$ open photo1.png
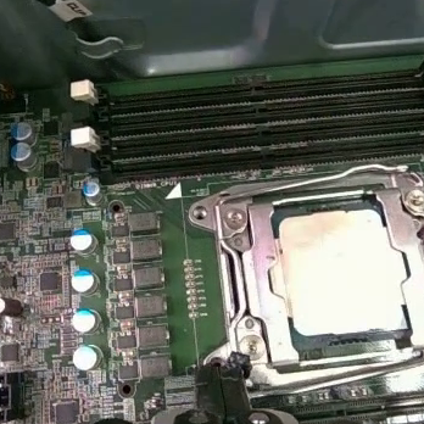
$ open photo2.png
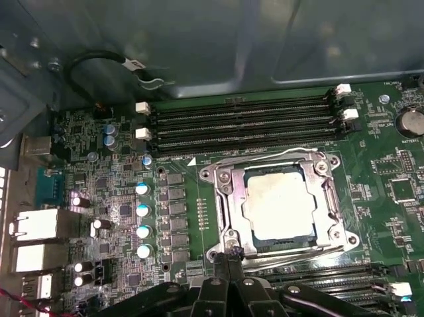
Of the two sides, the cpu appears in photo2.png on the right.
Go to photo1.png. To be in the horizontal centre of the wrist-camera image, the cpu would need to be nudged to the left.
